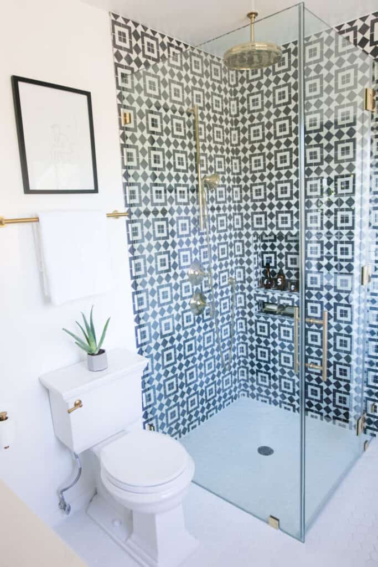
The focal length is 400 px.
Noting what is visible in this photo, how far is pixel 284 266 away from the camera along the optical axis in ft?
6.22

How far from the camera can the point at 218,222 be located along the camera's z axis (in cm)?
215

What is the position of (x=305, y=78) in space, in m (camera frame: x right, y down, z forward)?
(0.48, -0.85, 1.67)

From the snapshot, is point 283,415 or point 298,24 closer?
point 298,24

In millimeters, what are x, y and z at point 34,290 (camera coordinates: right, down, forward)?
(-740, 33, 1921)

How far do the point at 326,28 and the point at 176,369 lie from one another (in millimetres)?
1915

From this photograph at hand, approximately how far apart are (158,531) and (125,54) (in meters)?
2.43

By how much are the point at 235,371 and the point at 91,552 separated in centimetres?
112

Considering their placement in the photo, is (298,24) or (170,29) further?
(170,29)

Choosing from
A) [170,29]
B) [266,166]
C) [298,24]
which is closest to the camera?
[298,24]

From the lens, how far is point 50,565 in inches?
31.8

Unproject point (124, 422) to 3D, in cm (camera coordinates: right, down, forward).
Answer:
(-34, 74, 214)

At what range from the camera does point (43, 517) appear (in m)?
2.03

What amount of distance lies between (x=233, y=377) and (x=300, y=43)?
5.42 ft

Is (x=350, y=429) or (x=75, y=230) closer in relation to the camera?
(x=75, y=230)

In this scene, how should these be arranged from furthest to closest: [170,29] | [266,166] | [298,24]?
[170,29] > [266,166] > [298,24]

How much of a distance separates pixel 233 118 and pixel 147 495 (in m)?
1.77

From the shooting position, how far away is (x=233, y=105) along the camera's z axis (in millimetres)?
1970

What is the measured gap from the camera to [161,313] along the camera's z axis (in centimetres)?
240

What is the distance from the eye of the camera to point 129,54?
7.41 ft

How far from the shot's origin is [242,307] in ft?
7.10

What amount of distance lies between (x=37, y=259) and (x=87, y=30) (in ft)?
3.96

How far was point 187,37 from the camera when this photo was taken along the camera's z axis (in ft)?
8.26
